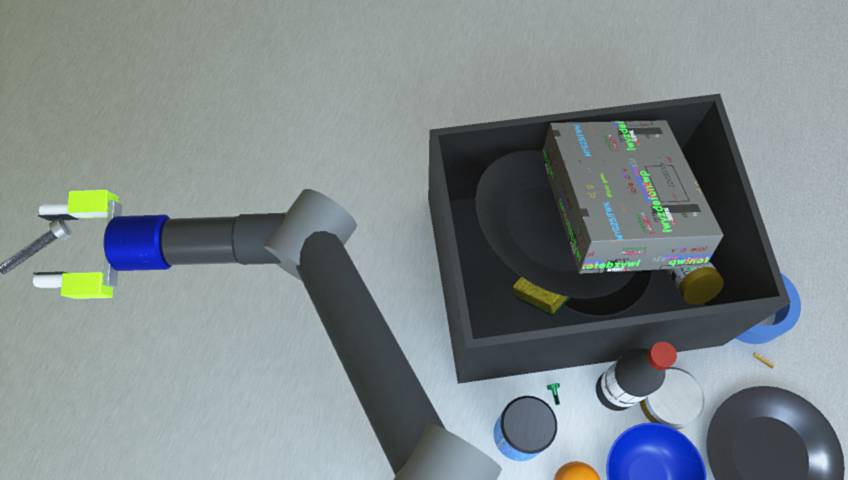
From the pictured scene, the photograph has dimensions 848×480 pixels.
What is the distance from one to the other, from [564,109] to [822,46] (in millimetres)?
479

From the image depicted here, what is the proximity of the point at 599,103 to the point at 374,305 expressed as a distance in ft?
2.455

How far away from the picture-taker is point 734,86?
1.280 m

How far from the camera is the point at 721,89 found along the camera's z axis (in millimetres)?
1277

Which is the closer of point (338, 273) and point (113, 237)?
point (338, 273)

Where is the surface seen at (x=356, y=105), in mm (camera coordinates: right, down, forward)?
(-114, -227, 1263)

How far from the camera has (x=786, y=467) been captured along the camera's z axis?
1.045 metres

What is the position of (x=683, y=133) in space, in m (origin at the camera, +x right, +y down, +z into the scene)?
(0.379, -0.156, 1.092)

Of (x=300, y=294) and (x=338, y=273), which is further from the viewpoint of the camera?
(x=300, y=294)

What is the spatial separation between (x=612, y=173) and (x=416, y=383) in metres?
0.455

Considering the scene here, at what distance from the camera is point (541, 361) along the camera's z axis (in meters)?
1.025

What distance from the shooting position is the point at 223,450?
41.52 inches

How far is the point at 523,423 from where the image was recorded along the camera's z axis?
0.962m

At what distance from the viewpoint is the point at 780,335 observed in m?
1.085

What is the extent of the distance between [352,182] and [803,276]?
720mm

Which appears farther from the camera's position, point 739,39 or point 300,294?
point 739,39

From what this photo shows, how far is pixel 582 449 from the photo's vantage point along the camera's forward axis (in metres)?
1.057

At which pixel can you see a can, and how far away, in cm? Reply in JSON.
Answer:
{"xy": [525, 428], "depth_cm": 96.0}
